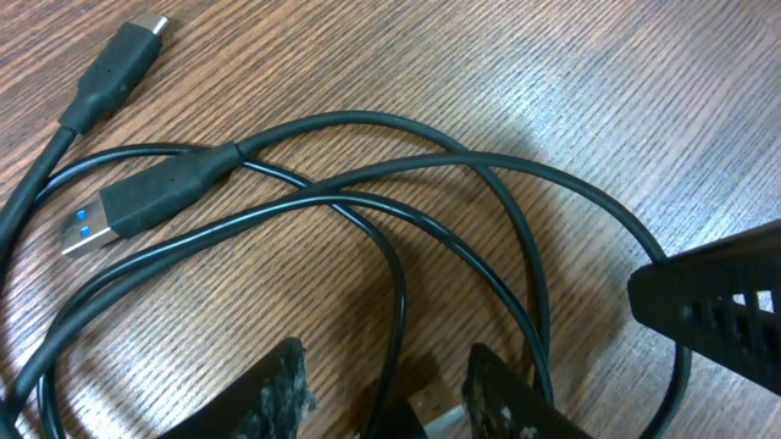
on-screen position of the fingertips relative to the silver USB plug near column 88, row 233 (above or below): Below
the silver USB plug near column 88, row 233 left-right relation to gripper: Left
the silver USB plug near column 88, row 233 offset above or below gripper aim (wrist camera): 2.4 cm up
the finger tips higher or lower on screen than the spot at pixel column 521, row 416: Higher
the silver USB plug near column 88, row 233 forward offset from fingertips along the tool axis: 1.9 cm
